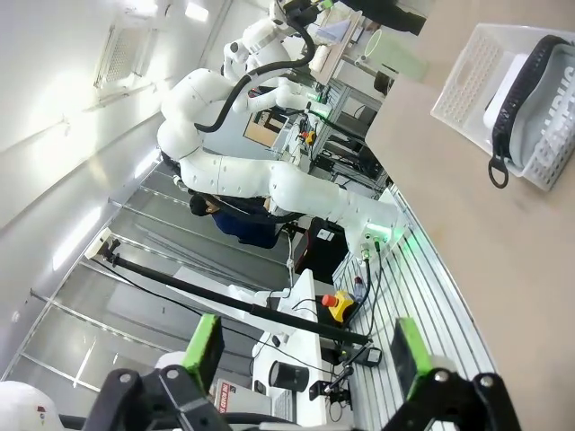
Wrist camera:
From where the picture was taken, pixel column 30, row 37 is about 1.709 m away.
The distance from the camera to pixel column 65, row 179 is 2.953 m.
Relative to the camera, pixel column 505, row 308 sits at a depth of 0.370 m.
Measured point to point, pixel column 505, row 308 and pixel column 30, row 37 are 3.139 m apart.
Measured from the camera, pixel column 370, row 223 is 0.957 m away.
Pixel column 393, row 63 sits 0.838 m from the camera.
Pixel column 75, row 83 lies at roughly 2.551 m from the camera.
